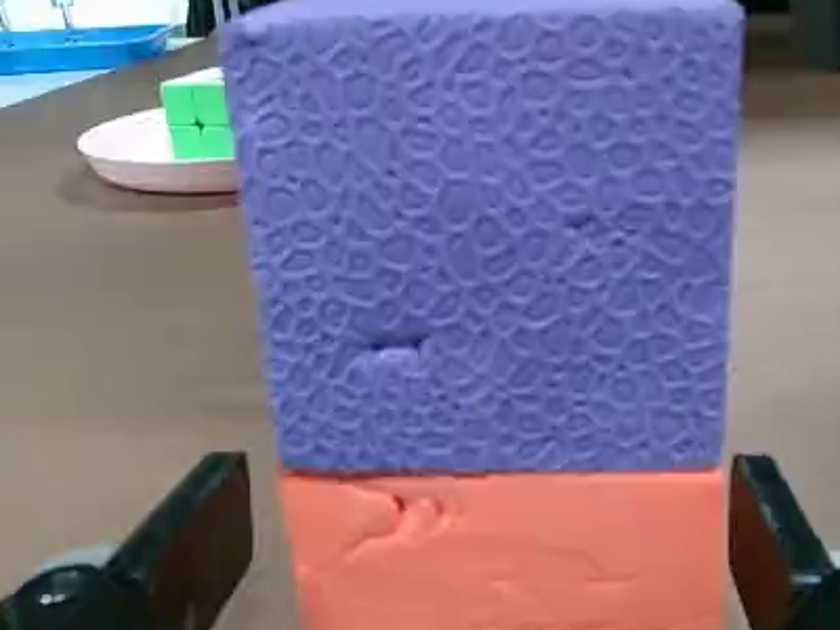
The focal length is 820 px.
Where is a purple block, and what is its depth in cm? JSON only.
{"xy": [494, 225], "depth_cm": 9.9}
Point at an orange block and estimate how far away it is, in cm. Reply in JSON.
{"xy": [505, 580], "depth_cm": 11.2}
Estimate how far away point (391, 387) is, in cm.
10.5
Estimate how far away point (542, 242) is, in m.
0.099
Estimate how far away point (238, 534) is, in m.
0.135
